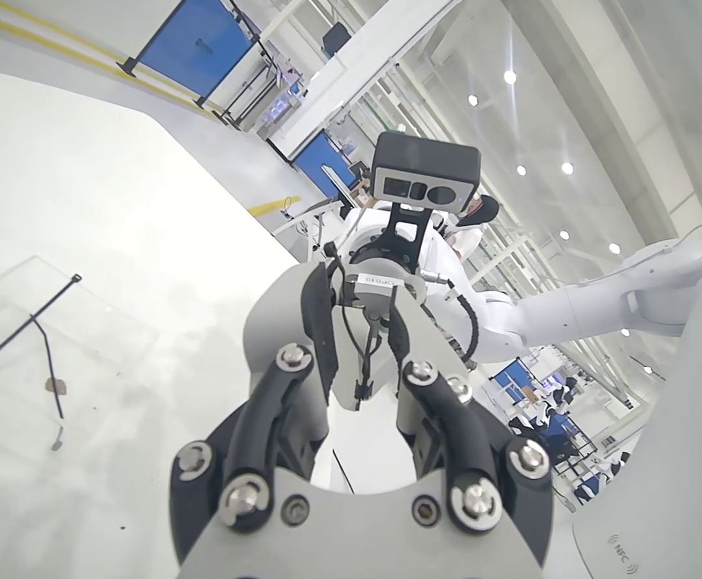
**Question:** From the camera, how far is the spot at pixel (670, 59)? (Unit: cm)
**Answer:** Depth: 277.4 centimeters.

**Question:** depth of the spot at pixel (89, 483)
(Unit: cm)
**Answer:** I'd estimate 17.2 centimeters.

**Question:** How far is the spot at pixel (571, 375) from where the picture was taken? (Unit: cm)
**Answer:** Around 502.3 centimeters.

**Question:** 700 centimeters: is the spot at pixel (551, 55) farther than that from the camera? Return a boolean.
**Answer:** false

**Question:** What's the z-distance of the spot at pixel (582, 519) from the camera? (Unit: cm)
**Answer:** About 32.5 centimeters.

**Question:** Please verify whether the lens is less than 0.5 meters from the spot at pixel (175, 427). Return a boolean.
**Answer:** true

